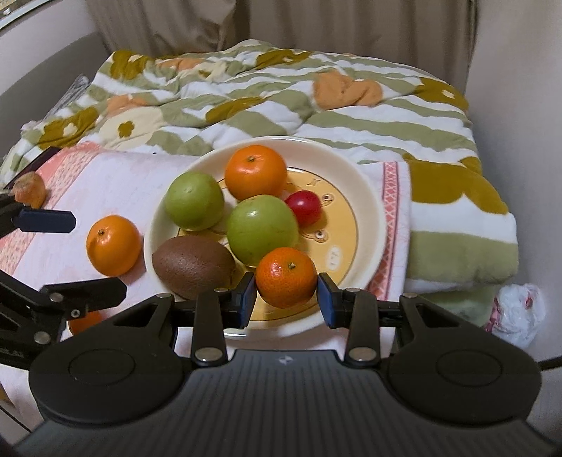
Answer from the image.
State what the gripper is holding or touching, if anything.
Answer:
The gripper is holding a small orange citrus fruit between its fingers.
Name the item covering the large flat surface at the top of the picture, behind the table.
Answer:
It is a patterned bedspread with green, white, mustard and orange colours.
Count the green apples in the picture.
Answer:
There are two green apples.
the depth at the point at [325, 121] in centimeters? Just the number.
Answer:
67.4
